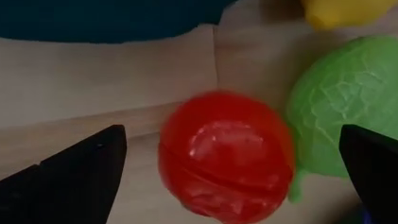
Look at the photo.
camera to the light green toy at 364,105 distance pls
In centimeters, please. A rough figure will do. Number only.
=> 11
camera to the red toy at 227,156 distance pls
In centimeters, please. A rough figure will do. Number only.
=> 11
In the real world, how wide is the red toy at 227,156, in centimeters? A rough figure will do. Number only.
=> 5
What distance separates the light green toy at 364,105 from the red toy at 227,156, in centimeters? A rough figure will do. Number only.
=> 5
